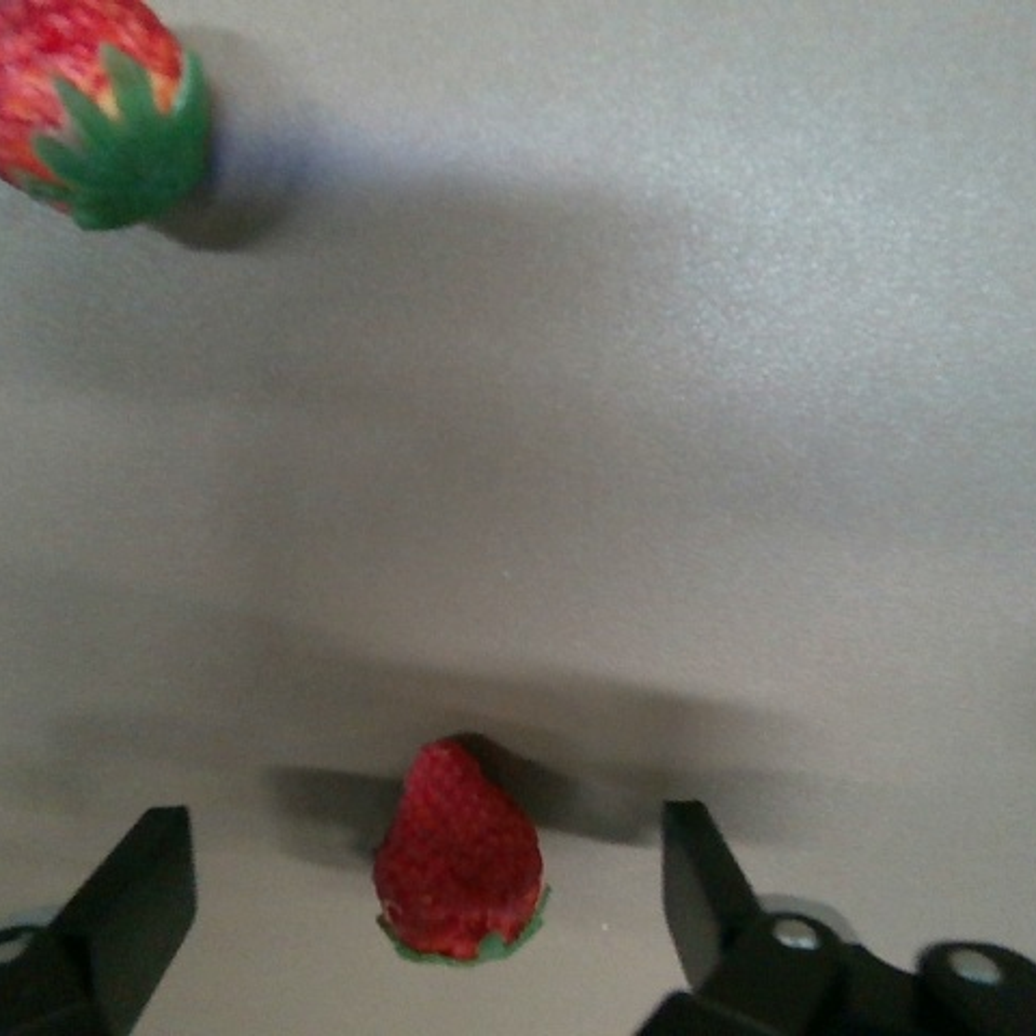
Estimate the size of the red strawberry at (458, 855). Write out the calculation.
Physical span ≈ 3.6 cm
Edge pixels: (458, 743), (458, 959)
Span in pixels = 959 - 743 = 216 px
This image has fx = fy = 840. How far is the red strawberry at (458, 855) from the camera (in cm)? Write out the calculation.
Depth = focal length · physical span / span in pixels = 840 · 3.6 / 216 = 14.0 cm
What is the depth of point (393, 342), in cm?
13.7
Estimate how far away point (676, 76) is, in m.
0.123
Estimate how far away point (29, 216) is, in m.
0.133
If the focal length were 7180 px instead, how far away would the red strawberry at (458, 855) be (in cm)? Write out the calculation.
Depth = focal length · physical span / span in pixels = 7180 · 3.6 / 216 = 119.7 cm
